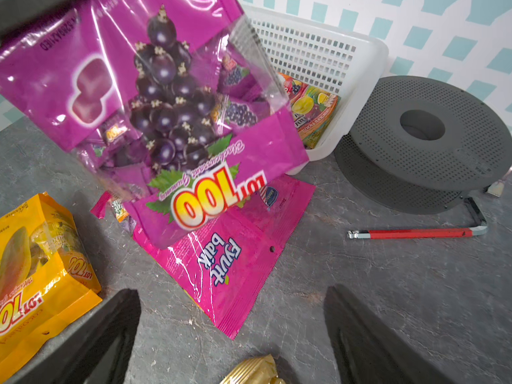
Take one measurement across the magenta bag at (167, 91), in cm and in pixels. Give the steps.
True size ~ 13.8 cm
Edges: (71, 151), (256, 38)
Apparent size = sqrt((256 - 71)**2 + (151 - 38)**2) = 217 px
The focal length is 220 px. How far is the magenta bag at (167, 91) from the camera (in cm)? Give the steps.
Depth = focal length * true size / apparent size = 220 * 13.8 / 217 = 14.0 cm
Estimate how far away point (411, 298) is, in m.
0.270
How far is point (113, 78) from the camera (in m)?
0.135
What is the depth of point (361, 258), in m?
0.298
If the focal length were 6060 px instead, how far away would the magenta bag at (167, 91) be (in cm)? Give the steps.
Depth = focal length * true size / apparent size = 6060 * 13.8 / 217 = 385.4 cm
